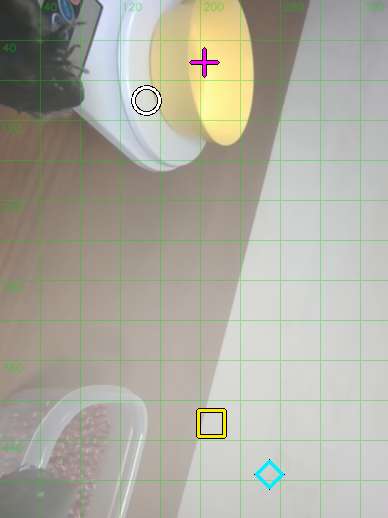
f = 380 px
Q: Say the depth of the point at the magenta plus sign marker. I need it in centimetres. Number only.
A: 38.7
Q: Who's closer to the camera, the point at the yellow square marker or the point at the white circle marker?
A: point at the white circle marker
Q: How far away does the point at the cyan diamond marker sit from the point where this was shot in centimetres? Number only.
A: 52.9
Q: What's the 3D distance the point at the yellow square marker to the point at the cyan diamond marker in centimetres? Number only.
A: 11.6
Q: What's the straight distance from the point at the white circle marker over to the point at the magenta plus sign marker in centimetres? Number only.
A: 9.8
